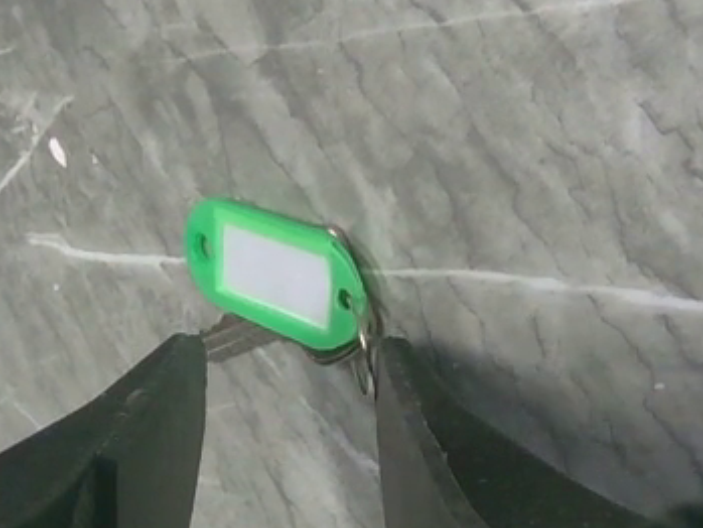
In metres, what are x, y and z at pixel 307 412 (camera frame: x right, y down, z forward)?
(-0.009, 0.029, 0.174)

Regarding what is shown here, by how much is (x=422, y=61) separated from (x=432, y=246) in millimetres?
30

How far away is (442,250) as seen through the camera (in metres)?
0.14

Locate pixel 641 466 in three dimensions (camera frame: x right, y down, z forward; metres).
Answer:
(0.042, 0.029, 0.129)

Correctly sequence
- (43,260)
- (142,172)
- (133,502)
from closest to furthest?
(133,502), (142,172), (43,260)

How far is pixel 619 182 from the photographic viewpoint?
11.9 cm

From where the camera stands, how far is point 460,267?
5.52 inches

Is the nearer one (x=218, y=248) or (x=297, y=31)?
(x=297, y=31)

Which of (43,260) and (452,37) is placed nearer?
(452,37)

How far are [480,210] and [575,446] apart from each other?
39mm

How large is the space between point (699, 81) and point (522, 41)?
2.5cm

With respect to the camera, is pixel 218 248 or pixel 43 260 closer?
pixel 218 248

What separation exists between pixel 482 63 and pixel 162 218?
0.289 feet

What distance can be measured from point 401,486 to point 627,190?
0.165ft

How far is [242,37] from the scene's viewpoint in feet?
0.52

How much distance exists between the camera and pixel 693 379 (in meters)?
0.12

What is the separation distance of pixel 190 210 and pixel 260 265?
2.6 centimetres

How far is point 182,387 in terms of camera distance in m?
0.12

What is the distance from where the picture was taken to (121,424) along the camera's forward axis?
9.9cm

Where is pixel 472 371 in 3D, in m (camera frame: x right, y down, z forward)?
(0.020, 0.018, 0.144)

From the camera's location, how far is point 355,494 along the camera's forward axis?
17.2 centimetres

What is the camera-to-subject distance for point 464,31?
0.13 metres

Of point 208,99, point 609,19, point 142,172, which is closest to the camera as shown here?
point 609,19
